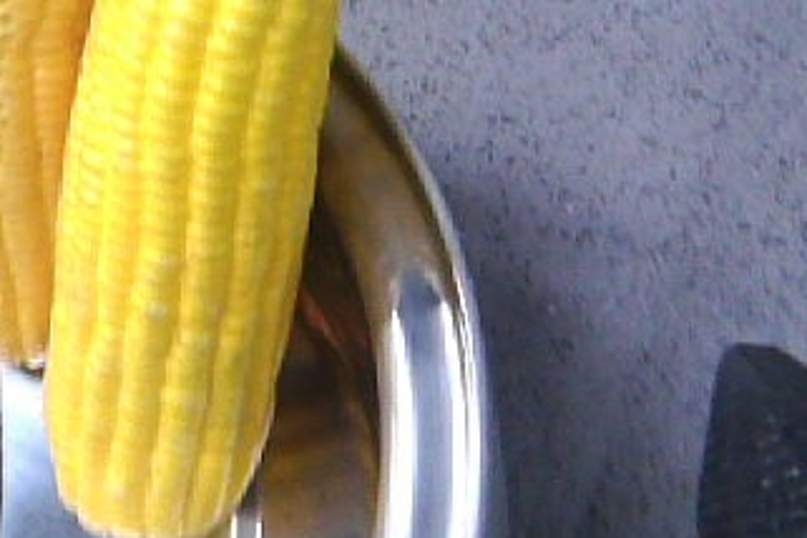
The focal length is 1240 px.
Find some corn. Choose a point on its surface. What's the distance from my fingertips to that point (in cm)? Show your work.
Where the fingertips would meet: at (368, 430), depth ≈ 12.0 cm
Corn: at (204, 74), depth ≈ 20.8 cm
Forward = object depth - fingertip depth = 20.8 - 12.0 = 8.8 cm
Right of the fingertips ≈ -2.7 cm
Down from the fingertips ≈ -3.8 cm
Total distance = sqrt(forward^2 + right^2 + down^2) = sqrt(8.8^2 + (-2.7)^2 + (-3.8)^2) = 10.0 cm
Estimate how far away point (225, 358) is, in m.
0.24
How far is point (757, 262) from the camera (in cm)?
37.3
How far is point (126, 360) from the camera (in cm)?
24.0
